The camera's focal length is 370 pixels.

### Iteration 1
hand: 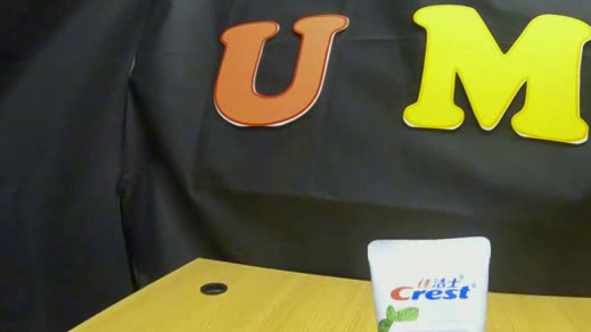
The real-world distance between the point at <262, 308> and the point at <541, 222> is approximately 507 millimetres.
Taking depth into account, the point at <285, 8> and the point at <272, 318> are 688 millimetres apart.

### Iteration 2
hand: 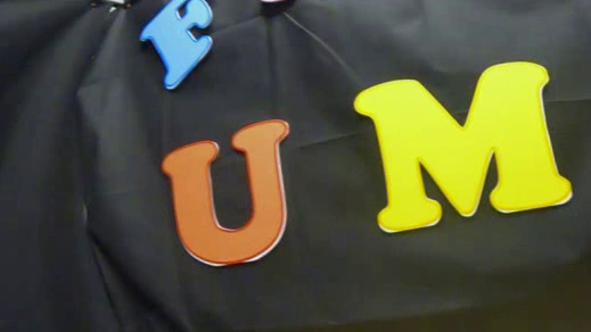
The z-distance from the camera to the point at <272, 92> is 703 millimetres.
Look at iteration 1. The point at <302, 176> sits 694 millimetres from the camera.
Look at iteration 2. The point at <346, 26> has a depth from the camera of 659 millimetres.
